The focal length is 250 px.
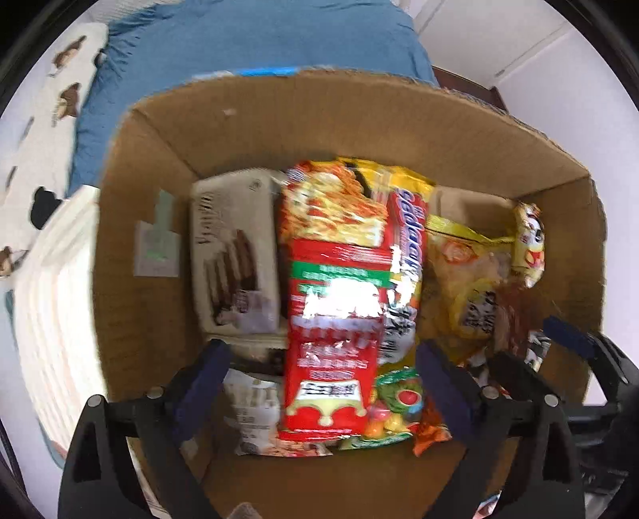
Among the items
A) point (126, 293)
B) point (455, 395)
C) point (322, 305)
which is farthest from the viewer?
point (322, 305)

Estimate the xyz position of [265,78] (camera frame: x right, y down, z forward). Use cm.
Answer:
(-2.3, -8.1, 7.7)

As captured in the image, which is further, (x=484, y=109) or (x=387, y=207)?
(x=387, y=207)

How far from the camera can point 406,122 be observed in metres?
0.107

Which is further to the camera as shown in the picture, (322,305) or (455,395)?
(322,305)

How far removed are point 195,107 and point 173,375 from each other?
0.155 metres

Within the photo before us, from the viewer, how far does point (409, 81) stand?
0.079 meters

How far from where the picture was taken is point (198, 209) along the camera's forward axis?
149mm

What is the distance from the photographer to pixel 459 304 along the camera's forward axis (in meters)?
0.149

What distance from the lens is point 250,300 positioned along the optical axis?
13.9 centimetres

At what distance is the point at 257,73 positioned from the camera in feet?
0.242

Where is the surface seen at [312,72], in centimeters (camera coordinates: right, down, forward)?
(-0.3, -8.4, 7.6)

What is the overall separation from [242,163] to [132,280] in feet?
0.332

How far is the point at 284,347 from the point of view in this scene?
0.139m

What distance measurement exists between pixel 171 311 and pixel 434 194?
22.0 cm

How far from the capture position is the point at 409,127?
0.111 meters

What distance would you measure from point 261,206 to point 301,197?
2.6 centimetres
